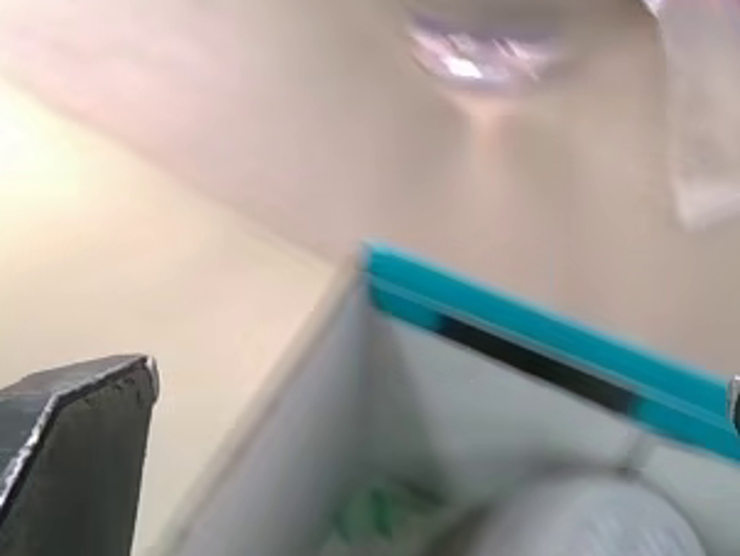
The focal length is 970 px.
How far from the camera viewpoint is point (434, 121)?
1.147 feet

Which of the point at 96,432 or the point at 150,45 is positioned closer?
the point at 96,432

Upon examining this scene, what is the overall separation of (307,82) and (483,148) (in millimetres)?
71

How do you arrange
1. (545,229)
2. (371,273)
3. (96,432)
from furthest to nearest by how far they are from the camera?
(545,229), (371,273), (96,432)

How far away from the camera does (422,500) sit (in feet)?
0.857

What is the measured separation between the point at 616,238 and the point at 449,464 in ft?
0.358

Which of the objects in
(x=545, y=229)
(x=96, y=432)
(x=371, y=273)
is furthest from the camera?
(x=545, y=229)

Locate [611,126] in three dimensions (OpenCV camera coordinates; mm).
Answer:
(86, -54, 347)

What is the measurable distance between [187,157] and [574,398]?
0.590 ft

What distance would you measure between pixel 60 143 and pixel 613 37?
20.7cm

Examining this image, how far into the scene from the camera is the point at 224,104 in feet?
1.162

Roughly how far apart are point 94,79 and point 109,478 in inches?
11.79

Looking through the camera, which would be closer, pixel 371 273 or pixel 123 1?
pixel 371 273

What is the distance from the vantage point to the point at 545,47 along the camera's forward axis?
353mm

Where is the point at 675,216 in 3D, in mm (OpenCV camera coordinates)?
(101, -20, 322)

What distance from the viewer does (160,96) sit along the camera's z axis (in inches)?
14.02

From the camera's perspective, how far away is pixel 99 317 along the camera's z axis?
0.294 meters

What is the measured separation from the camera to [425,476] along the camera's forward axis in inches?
10.13

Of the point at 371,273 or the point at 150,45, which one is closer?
the point at 371,273

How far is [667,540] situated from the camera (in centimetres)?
20.9

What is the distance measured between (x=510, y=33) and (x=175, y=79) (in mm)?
122

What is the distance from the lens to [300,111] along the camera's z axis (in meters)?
0.352

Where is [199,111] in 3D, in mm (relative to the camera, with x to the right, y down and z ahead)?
(-60, -59, 351)
